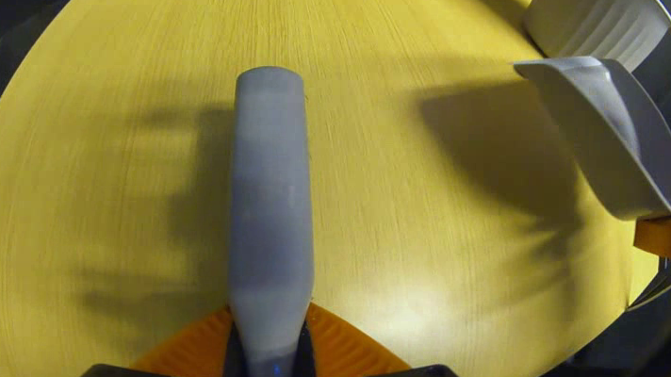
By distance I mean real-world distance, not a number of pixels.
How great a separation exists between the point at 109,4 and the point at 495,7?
1.802 feet

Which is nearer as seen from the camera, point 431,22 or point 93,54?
point 93,54

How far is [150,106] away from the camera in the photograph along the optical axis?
0.186 metres

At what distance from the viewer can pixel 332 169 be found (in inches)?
7.60

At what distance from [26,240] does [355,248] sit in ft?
0.775

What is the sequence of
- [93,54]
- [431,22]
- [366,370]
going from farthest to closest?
[431,22] → [93,54] → [366,370]

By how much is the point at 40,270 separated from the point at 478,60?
439 millimetres

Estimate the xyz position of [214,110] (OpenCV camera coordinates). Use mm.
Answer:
(-84, -63, 194)

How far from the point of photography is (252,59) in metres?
0.216

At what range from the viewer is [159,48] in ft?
0.680

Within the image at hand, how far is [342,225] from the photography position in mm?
182

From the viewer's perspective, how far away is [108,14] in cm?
21.8

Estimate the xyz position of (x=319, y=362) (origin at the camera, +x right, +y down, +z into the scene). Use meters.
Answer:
(-0.002, 0.069, 0.090)

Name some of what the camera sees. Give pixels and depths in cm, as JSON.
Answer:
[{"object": "broom", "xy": [270, 201], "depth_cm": 11.6}, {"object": "yellow worktop", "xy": [329, 12], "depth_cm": 25.5}]

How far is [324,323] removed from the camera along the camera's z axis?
119 millimetres

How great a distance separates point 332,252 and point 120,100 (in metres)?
0.205

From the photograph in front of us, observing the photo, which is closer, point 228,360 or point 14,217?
point 228,360

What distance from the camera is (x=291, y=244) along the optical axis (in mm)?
112
